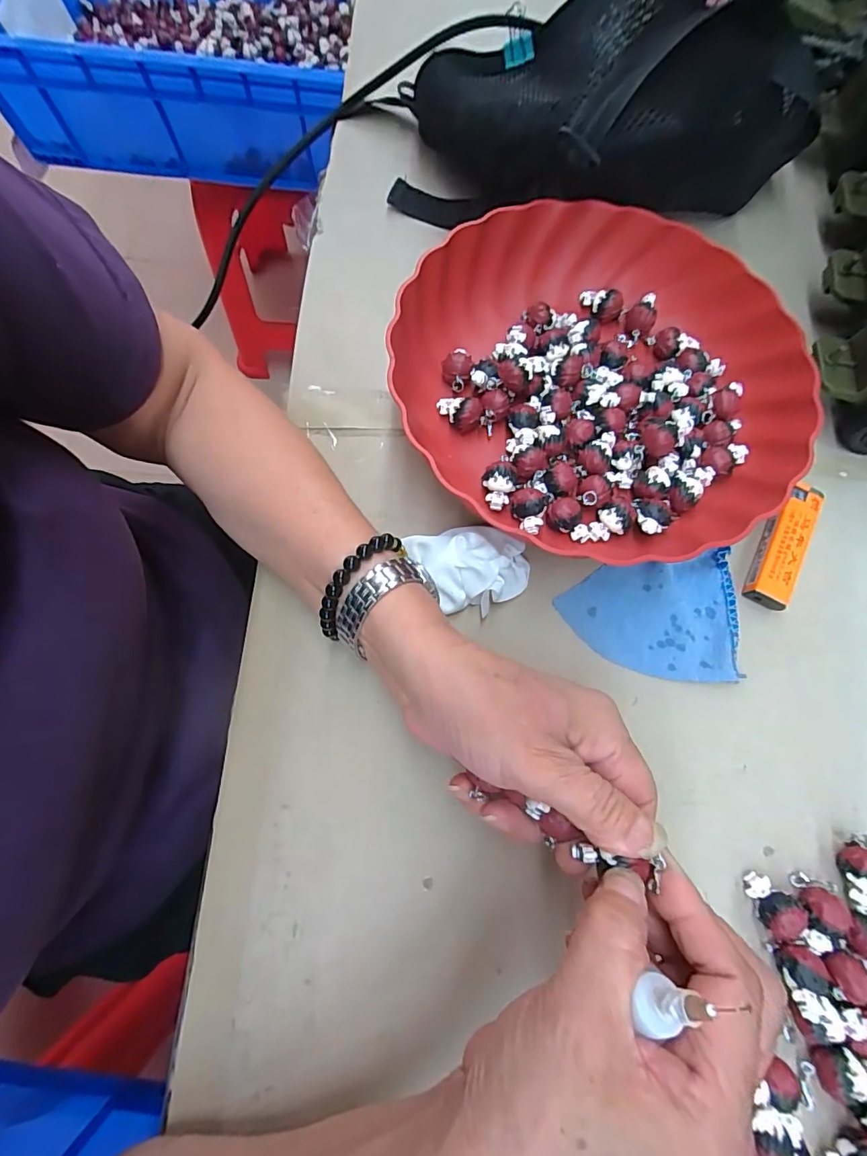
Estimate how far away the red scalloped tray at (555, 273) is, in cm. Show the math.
Opposite edges: (388, 382), (820, 382)
Physical size ≈ 26.8 cm
Size in the image = 820 - 388 = 432 px
Focal length ≈ 480 px
Depth = focal length × physical size / size in the image = 480 × 26.8 / 432 = 29.8 cm
